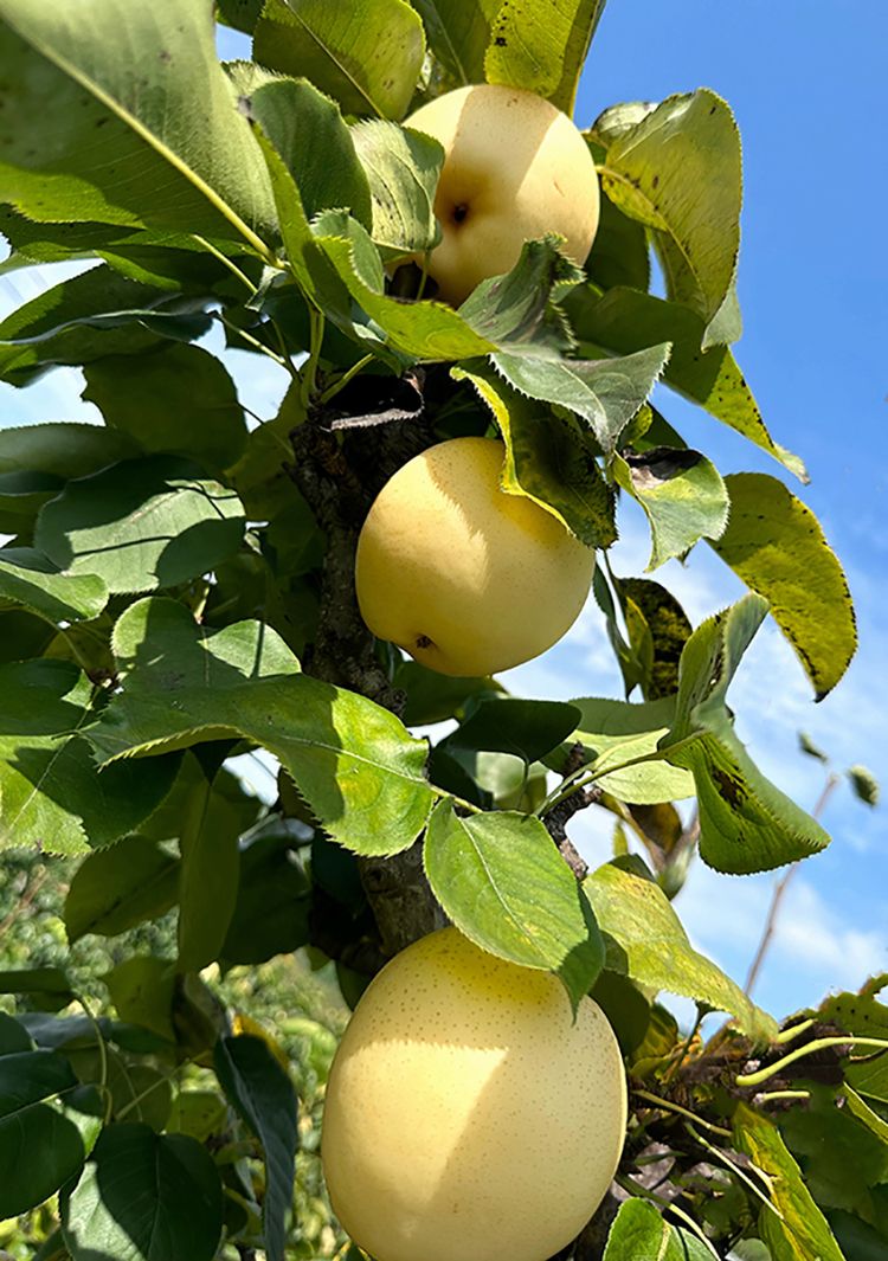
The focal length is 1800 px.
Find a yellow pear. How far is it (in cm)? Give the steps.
Pixel: (467, 564)
Edges: (384, 486), (551, 644)
Size in pixels = √((551 - 384)² + (644 - 486)²) = 230 px
True size ≈ 8.0 cm
Distance = focal length · true size / size in pixels = 1800 · 8.0 / 230 = 62.6 cm
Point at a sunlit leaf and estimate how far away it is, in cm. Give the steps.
Pixel: (514, 893)
Edges: (432, 812), (594, 978)
Size in pixels = √((594 - 432)² + (978 - 812)²) = 232 px
True size ≈ 7.5 cm
Distance = focal length · true size / size in pixels = 1800 · 7.5 / 232 = 58.2 cm
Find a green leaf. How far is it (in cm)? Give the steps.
Pixel: (269, 715)
Edges: (115, 642), (430, 806)
Size in pixels = √((430 - 115)² + (806 - 642)²) = 355 px
True size ≈ 11.8 cm
Distance = focal length · true size / size in pixels = 1800 · 11.8 / 355 = 59.8 cm
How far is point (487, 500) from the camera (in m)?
0.626
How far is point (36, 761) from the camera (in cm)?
59.1
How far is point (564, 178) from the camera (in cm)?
68.5
